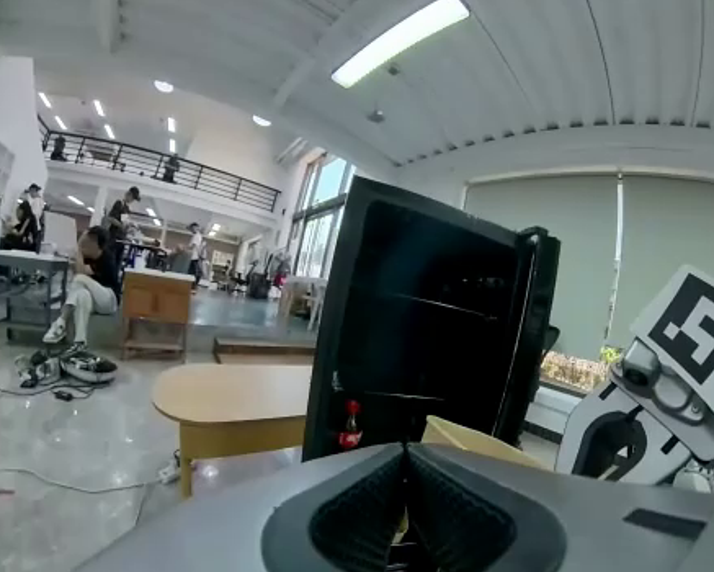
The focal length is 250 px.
Prompt: In three-dimensional space, how far apart are the point at (371, 229) and the point at (438, 128)? (in metres)
Response: 2.67 metres

Prompt: i need the depth for the point at (595, 126)
(in metres)
Response: 1.44 metres

Prompt: What's the difference between how far the point at (417, 167) is and how far the point at (628, 438) is from the camera? (in metres)
Response: 3.04 metres

Prompt: For this image, determine the depth of the point at (371, 229). (in metres)
Response: 0.48 metres

Prompt: Estimate how far from the lens the point at (477, 143) is. (in metres)
Response: 2.43 metres

Prompt: How far away from the viewer does the point at (224, 469) sit? (in metres)
Response: 0.91 metres

Prompt: What distance is the point at (438, 128) from the camera at? (in metres)
Response: 2.43 metres

